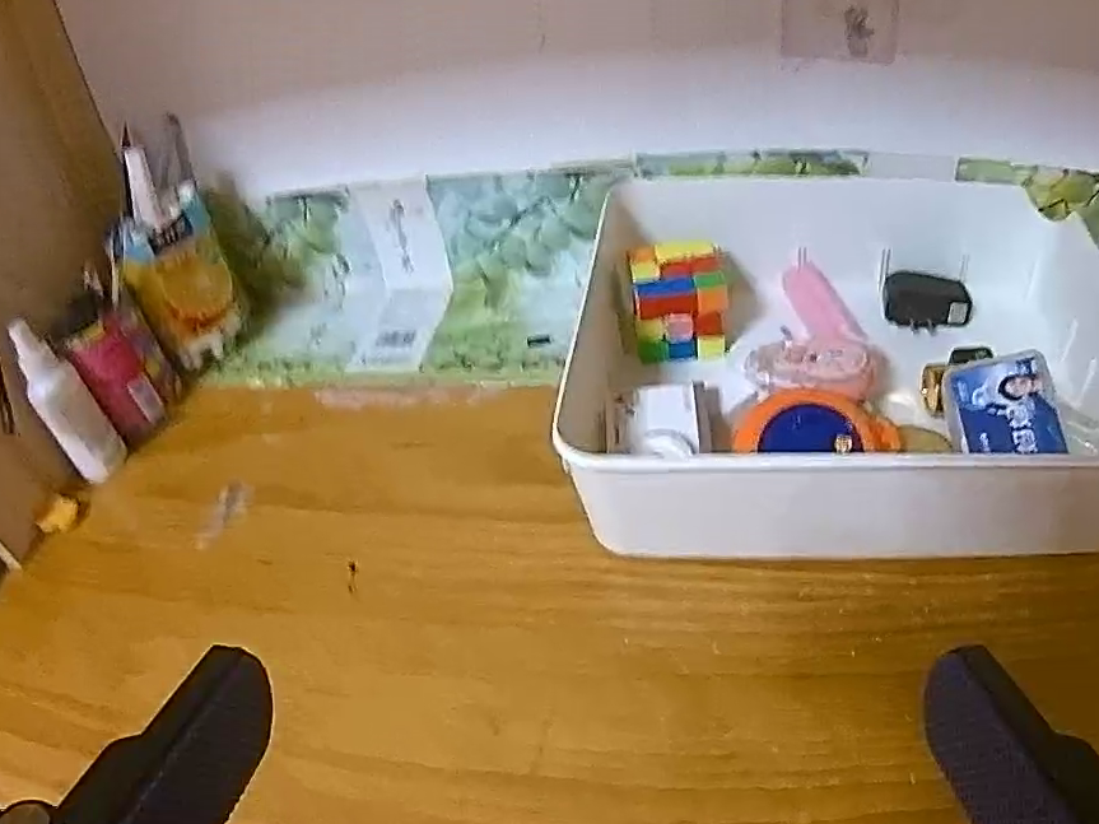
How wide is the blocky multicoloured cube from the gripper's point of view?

5.7 centimeters

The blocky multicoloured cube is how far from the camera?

46.2 centimeters

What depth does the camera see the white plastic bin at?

47.8 centimeters

